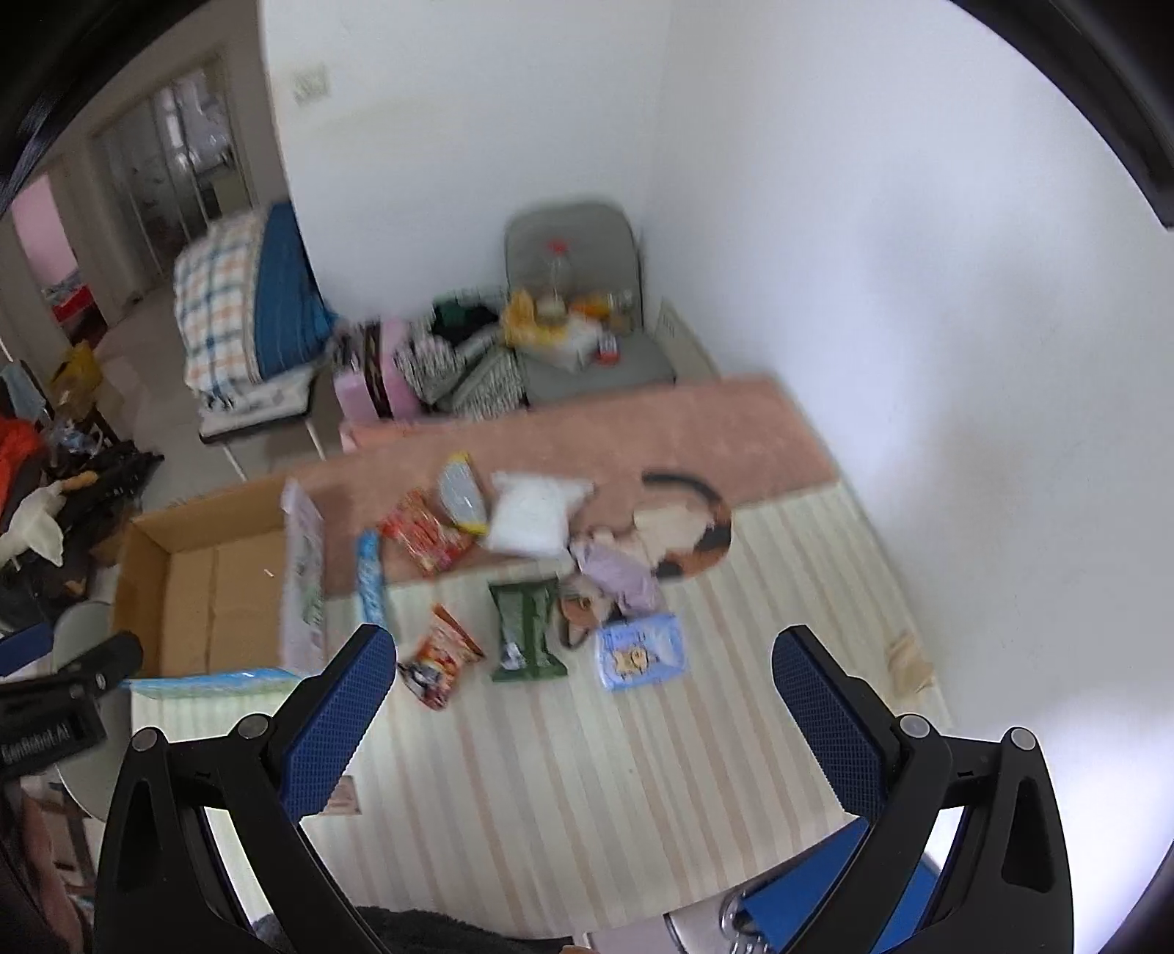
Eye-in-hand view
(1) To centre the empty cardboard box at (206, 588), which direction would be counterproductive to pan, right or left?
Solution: right
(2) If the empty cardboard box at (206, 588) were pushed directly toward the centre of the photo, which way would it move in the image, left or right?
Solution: right
